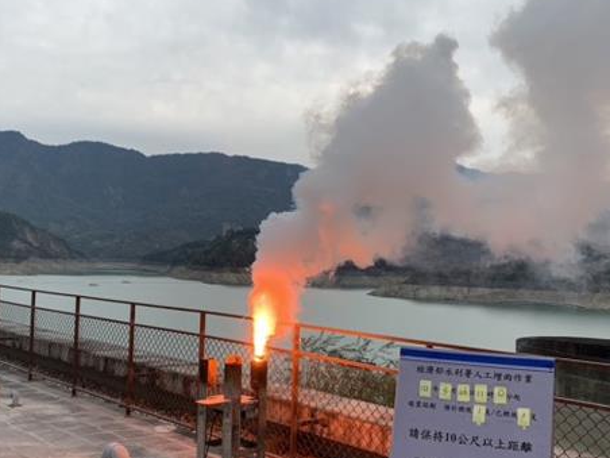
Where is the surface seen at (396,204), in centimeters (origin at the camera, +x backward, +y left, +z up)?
(-827, -105, 28)

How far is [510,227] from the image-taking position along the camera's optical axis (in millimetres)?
9084

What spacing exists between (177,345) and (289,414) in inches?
87.0

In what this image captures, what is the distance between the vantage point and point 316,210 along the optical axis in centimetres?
825

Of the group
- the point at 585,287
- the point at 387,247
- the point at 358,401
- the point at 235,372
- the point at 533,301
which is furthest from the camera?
the point at 533,301

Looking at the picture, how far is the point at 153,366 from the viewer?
29.9 ft

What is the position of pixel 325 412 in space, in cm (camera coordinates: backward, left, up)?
(-687, -20, -181)

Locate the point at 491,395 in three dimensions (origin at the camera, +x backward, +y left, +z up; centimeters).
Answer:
(-397, -104, -93)

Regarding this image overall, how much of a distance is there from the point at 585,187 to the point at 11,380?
28.8ft

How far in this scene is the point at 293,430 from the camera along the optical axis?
6488 millimetres

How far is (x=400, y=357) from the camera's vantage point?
434 centimetres

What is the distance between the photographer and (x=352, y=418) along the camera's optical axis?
675 cm

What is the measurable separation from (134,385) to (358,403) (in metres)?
3.32

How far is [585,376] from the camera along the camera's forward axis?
23722 millimetres

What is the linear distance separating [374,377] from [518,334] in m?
30.6

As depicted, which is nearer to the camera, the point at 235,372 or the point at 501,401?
the point at 501,401

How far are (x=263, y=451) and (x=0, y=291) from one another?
26.2 ft

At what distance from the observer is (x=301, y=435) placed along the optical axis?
697cm

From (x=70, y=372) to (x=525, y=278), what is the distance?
37493 millimetres

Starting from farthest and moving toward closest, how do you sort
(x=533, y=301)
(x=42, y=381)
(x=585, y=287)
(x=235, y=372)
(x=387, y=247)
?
1. (x=533, y=301)
2. (x=585, y=287)
3. (x=42, y=381)
4. (x=387, y=247)
5. (x=235, y=372)

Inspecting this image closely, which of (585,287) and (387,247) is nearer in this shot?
(387,247)

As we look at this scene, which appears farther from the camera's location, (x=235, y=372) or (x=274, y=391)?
(x=274, y=391)

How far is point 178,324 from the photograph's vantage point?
37.7ft
